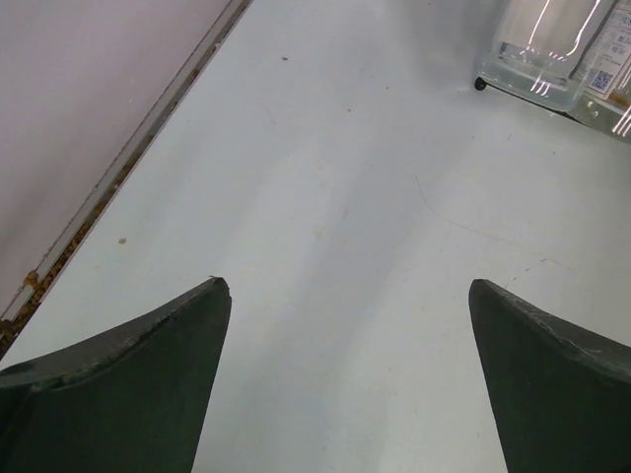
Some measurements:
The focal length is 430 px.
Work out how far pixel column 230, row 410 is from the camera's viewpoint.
About 13 in.

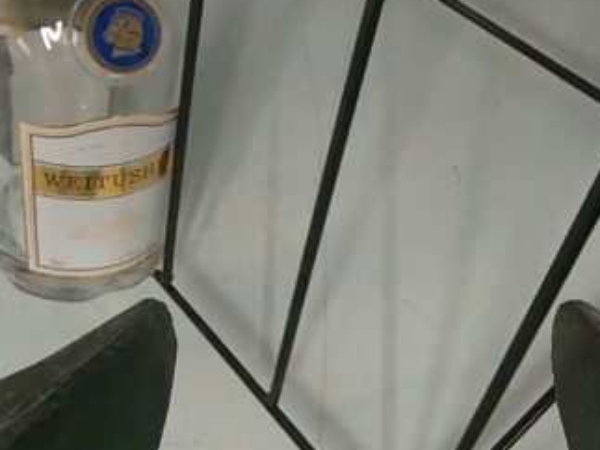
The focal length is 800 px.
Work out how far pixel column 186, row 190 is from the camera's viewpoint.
About 17 in.

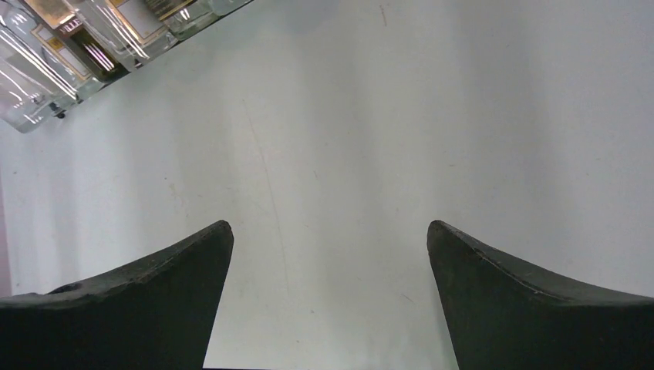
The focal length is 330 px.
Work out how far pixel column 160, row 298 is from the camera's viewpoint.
About 3 in.

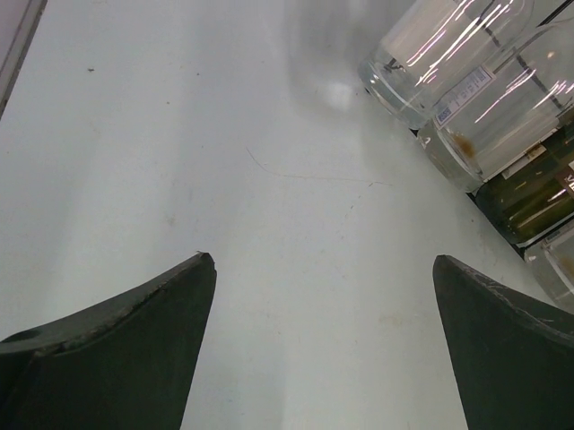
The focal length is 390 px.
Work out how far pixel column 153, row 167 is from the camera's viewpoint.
About 15 in.

